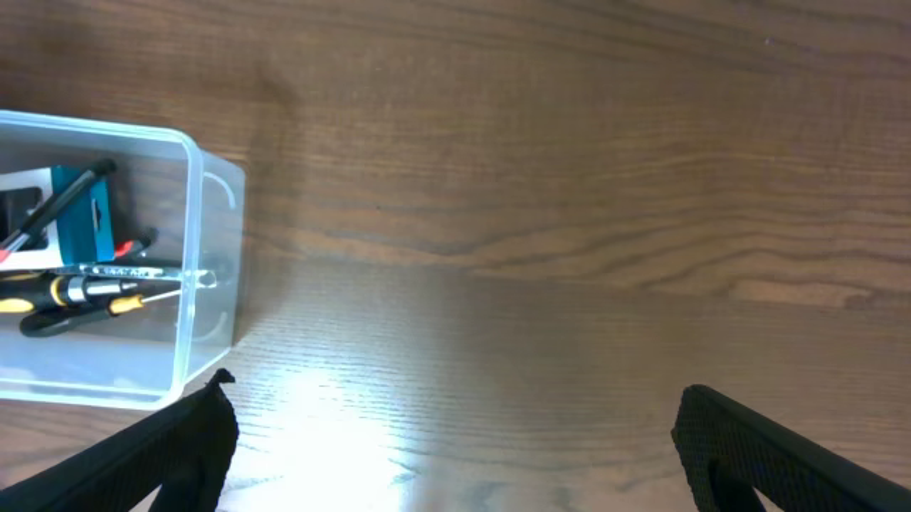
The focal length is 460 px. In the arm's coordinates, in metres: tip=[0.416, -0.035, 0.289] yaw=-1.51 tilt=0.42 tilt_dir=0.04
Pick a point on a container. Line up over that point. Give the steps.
Container: pixel (121, 363)
Where the gripper would land: (450, 290)
Error right in the picture ≈ -0.288 m
Error up in the picture ≈ -0.066 m
Picture right, in the arm's axes = (cos(yaw), sin(yaw)) = (cos(-1.51), sin(-1.51)) = (0.061, -0.998)
Picture up, in the arm's axes = (-sin(yaw), cos(yaw)) = (0.998, 0.061)
Move = error right × picture right + error up × picture up = -0.288 × (0.061, -0.998) + (-0.066) × (0.998, 0.061) = (-0.083, 0.283) m
New position = tip + move = (0.416, -0.035) + (-0.083, 0.283) = (0.333, 0.248) m
Length of the move = √((-0.083)² + 0.283²) = 0.295 m
Lined up already (within 0.02 m)? 0.295 ≥ 0.02, so no
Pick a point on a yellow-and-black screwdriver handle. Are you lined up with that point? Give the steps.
Yellow-and-black screwdriver handle: pixel (30, 290)
Where the gripper would land: (450, 290)
Error right in the picture ≈ -0.334 m
Error up in the picture ≈ 0.000 m
Picture right, in the arm's axes = (cos(yaw), sin(yaw)) = (cos(-1.51), sin(-1.51)) = (0.061, -0.998)
Picture up, in the arm's axes = (-sin(yaw), cos(yaw)) = (0.998, 0.061)
Move = error right × picture right + error up × picture up = -0.334 × (0.061, -0.998) + 0.000 × (0.998, 0.061) = (-0.020, 0.333) m
New position = tip + move = (0.416, -0.035) + (-0.020, 0.333) = (0.396, 0.298) m
Length of the move = √((-0.020)² + 0.333²) = 0.334 m
Lined up (within 0.02 m)? 0.334 ≥ 0.02, so no
